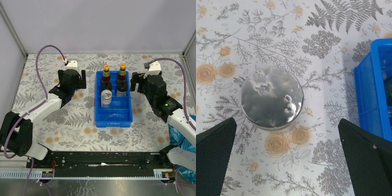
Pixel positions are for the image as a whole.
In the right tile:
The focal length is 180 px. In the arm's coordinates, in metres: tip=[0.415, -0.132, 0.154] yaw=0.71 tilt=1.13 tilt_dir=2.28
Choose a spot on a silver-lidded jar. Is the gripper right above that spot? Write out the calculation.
Silver-lidded jar: pixel (272, 98)
Spot straight below the gripper: (287, 121)
Offset right in the image ≈ -0.014 m
Offset up in the image ≈ 0.020 m
Image right, in the arm's axes = (cos(yaw), sin(yaw)) = (cos(0.71), sin(0.71)) = (0.758, 0.652)
Image up, in the arm's axes = (-sin(yaw), cos(yaw)) = (-0.652, 0.758)
Move = offset right × image right + offset up × image up = -0.014 × (0.758, 0.652) + 0.020 × (-0.652, 0.758) = (-0.024, 0.006) m
Target = tip + move = (0.415, -0.132) + (-0.024, 0.006) = (0.391, -0.126) m
Length of the move = √((-0.024)² + 0.006²) = 0.025 m
Lined up (within 0.02 m)? 0.025 ≥ 0.02, so no
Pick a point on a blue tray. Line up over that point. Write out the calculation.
Blue tray: pixel (362, 98)
Spot straight below the gripper: (287, 121)
Offset right in the image ≈ 0.119 m
Offset up in the image ≈ 0.054 m
Image right, in the arm's axes = (cos(yaw), sin(yaw)) = (cos(0.71), sin(0.71)) = (0.758, 0.652)
Image up, in the arm's axes = (-sin(yaw), cos(yaw)) = (-0.652, 0.758)
Move = offset right × image right + offset up × image up = 0.119 × (0.758, 0.652) + 0.054 × (-0.652, 0.758) = (0.055, 0.119) m
Target = tip + move = (0.415, -0.132) + (0.055, 0.119) = (0.470, -0.013) m
Length of the move = √(0.055² + 0.119²) = 0.131 m
Lined up before moving (within 0.02 m)? 0.131 ≥ 0.02, so no
